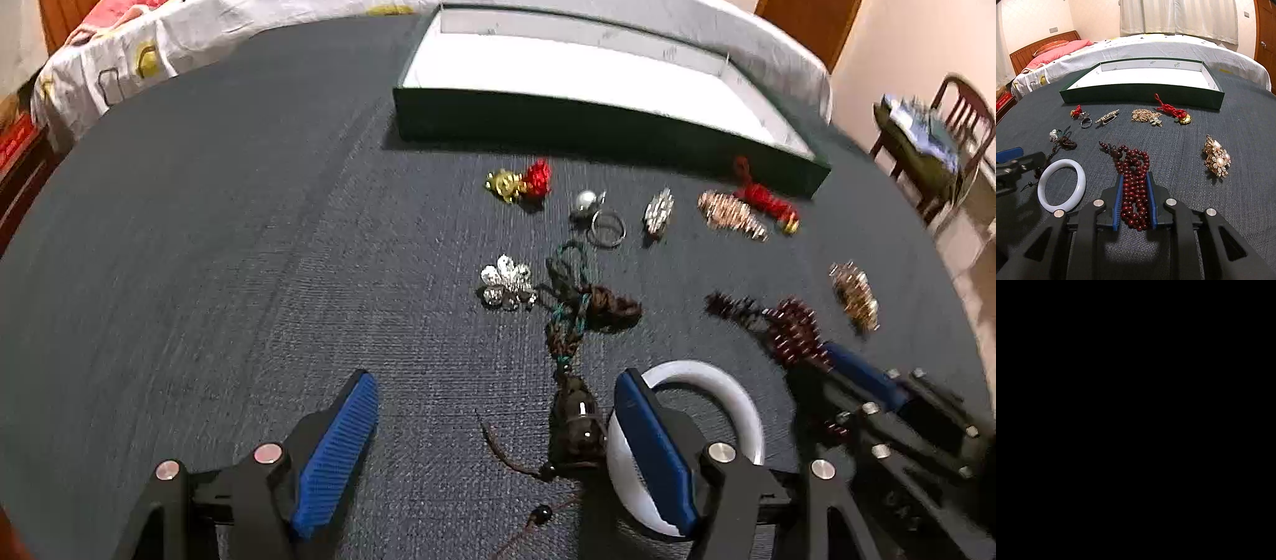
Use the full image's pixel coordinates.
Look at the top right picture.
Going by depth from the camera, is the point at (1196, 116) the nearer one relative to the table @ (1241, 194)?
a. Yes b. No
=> b. No
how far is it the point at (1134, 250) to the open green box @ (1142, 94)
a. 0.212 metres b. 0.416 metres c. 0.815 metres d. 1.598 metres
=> a. 0.212 metres
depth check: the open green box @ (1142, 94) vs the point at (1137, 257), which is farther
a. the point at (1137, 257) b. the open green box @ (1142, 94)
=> b. the open green box @ (1142, 94)
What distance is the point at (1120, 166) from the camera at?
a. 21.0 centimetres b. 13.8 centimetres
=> b. 13.8 centimetres
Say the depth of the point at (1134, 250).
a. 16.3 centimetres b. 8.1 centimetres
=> b. 8.1 centimetres
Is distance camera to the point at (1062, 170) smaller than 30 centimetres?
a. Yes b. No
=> a. Yes
